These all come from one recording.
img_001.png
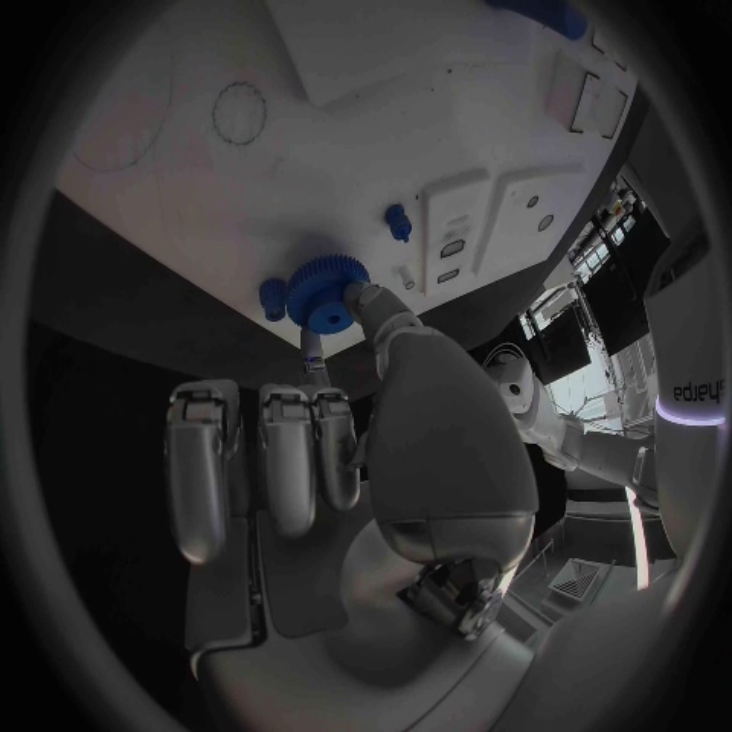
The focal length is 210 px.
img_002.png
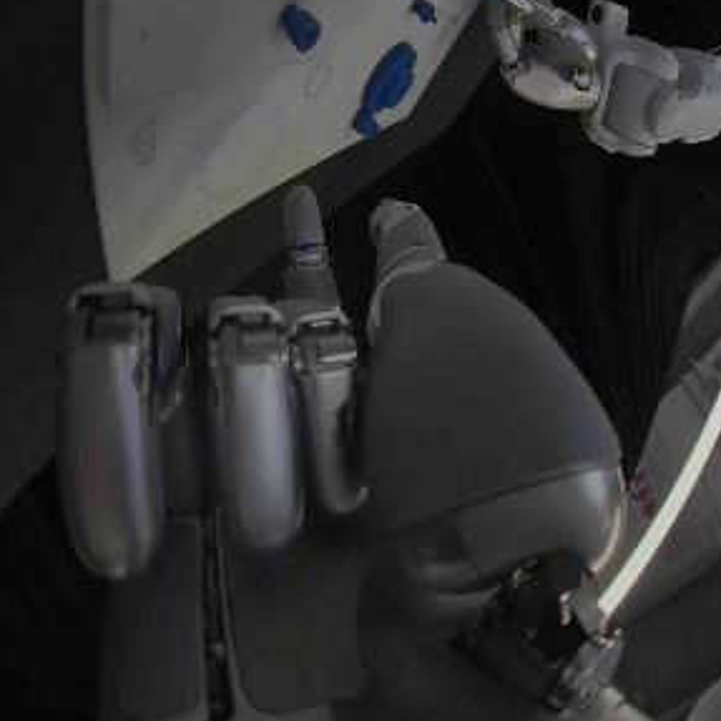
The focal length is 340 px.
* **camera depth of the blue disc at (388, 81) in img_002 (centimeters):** 23.4
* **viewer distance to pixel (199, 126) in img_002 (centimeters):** 13.7
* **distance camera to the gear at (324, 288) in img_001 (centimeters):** 13.6
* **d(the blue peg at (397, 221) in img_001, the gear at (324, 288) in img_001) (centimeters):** 6.1
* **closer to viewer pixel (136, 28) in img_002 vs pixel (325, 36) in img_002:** pixel (136, 28) in img_002
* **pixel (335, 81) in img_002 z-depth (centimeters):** 20.0
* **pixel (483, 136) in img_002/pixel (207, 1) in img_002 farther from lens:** pixel (483, 136) in img_002
